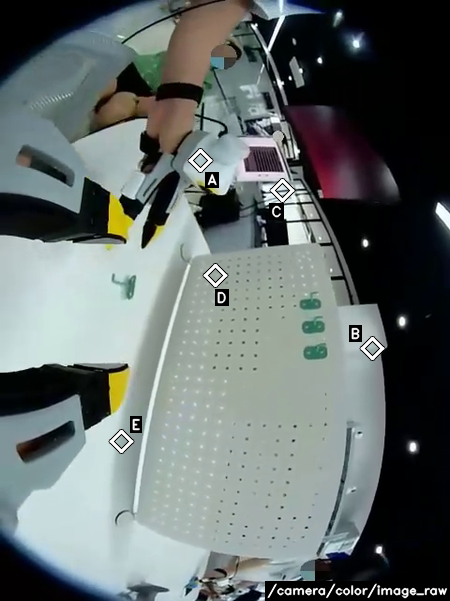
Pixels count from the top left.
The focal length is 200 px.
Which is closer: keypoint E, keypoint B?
Should be keypoint E.
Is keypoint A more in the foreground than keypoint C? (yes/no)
yes
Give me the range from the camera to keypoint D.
It's about 0.50 m away.
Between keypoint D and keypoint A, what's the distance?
I get 0.33 m.
